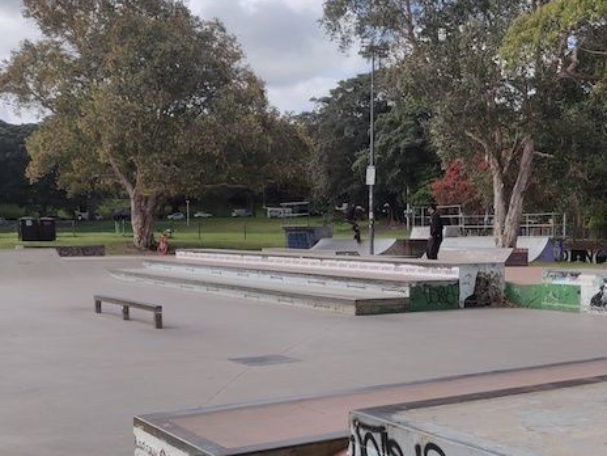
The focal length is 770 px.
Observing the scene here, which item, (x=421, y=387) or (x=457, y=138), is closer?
(x=421, y=387)

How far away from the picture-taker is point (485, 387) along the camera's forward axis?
598 centimetres

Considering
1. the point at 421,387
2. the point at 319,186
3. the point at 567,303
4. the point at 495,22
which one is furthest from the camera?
the point at 319,186

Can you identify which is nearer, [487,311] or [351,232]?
[487,311]

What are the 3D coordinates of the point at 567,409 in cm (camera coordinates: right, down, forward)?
(139, 95, 389)

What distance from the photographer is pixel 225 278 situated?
789 inches

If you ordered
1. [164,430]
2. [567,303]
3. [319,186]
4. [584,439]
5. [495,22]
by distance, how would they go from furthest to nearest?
1. [319,186]
2. [495,22]
3. [567,303]
4. [164,430]
5. [584,439]

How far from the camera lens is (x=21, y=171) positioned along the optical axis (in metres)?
69.0

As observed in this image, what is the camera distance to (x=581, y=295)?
43.8 feet

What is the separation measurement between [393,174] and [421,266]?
130 feet

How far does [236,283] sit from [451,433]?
47.1ft

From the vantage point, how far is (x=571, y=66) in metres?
25.5

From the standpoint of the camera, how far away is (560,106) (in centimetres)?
2582

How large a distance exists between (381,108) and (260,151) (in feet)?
118

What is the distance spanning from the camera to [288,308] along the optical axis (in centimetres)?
1428

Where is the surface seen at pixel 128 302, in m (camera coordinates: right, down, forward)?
(-2.72, 1.18, 12.49)

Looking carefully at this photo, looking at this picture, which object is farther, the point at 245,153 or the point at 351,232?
the point at 351,232

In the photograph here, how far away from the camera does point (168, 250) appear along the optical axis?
109 ft

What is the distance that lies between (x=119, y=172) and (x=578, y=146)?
1818 centimetres

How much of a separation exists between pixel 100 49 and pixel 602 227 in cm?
2340

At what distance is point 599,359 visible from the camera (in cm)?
749

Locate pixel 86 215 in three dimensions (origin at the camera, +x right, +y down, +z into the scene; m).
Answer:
(-20.84, -1.08, 78.25)

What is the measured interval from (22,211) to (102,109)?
4871cm
